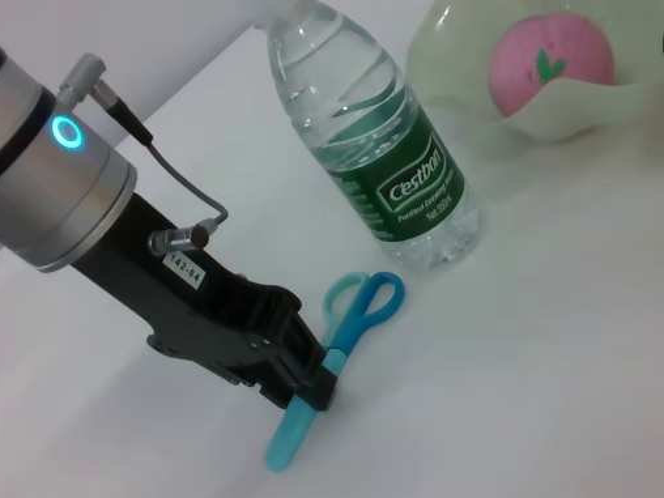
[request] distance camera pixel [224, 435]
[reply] around 16.9 in
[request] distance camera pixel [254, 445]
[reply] around 16.2 in
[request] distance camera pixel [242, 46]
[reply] around 33.1 in
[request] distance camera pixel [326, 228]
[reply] around 20.2 in
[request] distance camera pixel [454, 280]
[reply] around 16.3 in
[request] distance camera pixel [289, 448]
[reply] around 15.2 in
